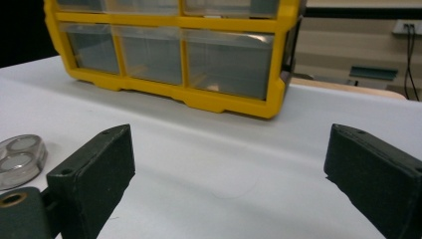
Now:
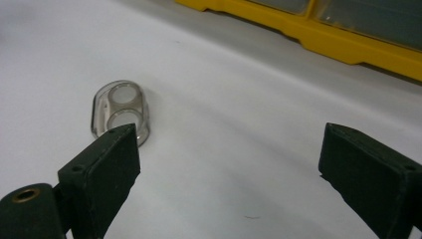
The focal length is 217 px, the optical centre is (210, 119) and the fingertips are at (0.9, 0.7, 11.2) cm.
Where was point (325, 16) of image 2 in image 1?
[200, 85]
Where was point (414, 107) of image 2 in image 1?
[258, 133]
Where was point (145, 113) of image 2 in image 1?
[39, 155]
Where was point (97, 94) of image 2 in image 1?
out of view
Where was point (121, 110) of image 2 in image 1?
[16, 153]
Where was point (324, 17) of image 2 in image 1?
[198, 85]
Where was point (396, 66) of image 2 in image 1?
[244, 109]
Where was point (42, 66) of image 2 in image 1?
out of view
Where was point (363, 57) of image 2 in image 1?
[225, 106]
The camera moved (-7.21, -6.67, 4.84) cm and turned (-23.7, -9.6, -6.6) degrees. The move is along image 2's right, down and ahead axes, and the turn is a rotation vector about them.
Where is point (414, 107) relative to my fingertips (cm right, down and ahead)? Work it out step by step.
Match in image 1: (258, 133)
Lens distortion: small
Without the rotation = (258, 133) rotated by (23.7, 9.6, 6.6) degrees = (306, 47)
Parallax in x = 306 - 414 = -108 px
Pixels from centre = 306 - 210 = 96 px
Depth = (focal length × move right - pixels from centre × move ahead) / parallax = (217 × (-7.21) - 96 × 4.84) / (-108) = (-1564.57 - 464.64) / (-108) = -2029.21 / (-108) = 18.8 cm
Right of the camera = (x - centre x) × depth / focal length = (414 - 210) × 18.8 / 217 = 17.7 cm
Down from the camera = (y - centre y) × depth / focal length = (107 - 119) × 18.8 / 217 = -1.0 cm
From the fingertips = (right, down, depth) - fingertips = (17.7, -1.0, 18.8) - (0.9, 0.7, 11.2) = (16.8, -1.7, 7.6) cm
If I closed now, would that point be between the fingertips? no
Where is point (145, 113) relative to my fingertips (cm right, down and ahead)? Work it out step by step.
Match in image 1: (39, 155)
Lens distortion: small
Without the rotation = (39, 155) rotated by (23.7, 9.6, 6.6) degrees = (89, 48)
Parallax in y = 48 - 113 = -65 px
Pixels from centre = 48 - 119 = -71 px
Depth = (focal length × move down - pixels from centre × move ahead) / parallax = (217 × (-6.67) - (-71) × 4.84) / (-65) = (-1447.39 - (-343.64)) / (-65) = -1103.75 / (-65) = 17.0 cm
Right of the camera = (x - centre x) × depth / focal length = (145 - 210) × 17.0 / 217 = -5.1 cm
Down from the camera = (y - centre y) × depth / focal length = (113 - 119) × 17.0 / 217 = -0.5 cm
From the fingertips = (right, down, depth) - fingertips = (-5.1, -0.5, 17.0) - (0.9, 0.7, 11.2) = (-6.0, -1.2, 5.8) cm
If I closed now, would that point be between the fingertips? no
